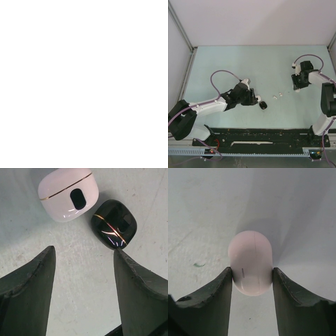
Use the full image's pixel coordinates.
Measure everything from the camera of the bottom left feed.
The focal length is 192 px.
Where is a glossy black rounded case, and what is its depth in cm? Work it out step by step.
Pixel: (114, 223)
Edges: (101, 239), (127, 209)
Size in the image = sqrt((127 - 101)**2 + (239 - 209)**2) = 40 px
True size ~ 4.2 cm
Distance = focal length * true size / size in the image = 192 * 4.2 / 40 = 20.2 cm
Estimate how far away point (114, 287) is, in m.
0.241
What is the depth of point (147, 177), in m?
0.230
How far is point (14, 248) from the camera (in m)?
0.172
